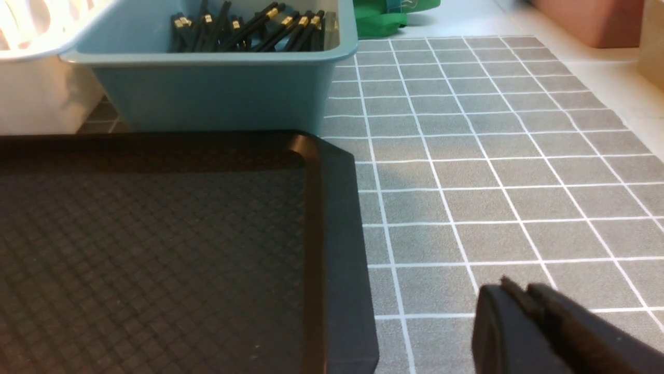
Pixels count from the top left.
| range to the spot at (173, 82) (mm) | 369 |
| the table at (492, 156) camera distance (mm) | 386 |
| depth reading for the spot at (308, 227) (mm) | 318 |
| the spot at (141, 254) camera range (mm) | 302 |
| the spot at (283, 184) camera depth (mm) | 355 |
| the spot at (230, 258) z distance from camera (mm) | 298 |
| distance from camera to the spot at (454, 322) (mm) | 264 |
